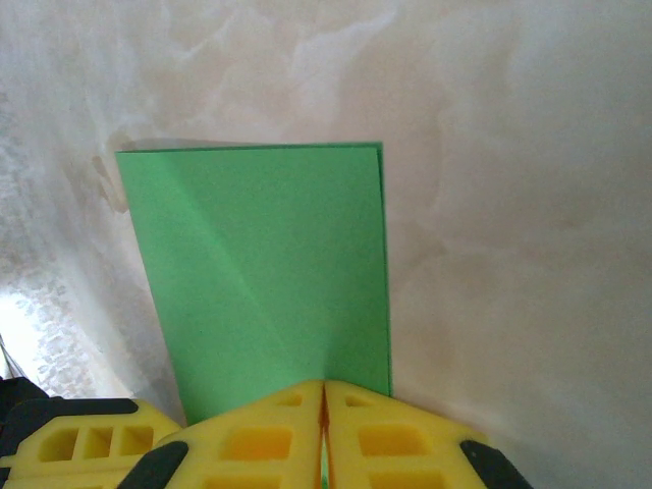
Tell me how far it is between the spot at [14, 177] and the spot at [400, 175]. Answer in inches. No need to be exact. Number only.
10

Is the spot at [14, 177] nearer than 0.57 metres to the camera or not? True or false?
True.

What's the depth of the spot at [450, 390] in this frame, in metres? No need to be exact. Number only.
0.07

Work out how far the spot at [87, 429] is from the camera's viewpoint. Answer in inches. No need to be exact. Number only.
5

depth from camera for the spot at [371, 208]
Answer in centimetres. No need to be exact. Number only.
7

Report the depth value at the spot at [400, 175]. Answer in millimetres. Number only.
63

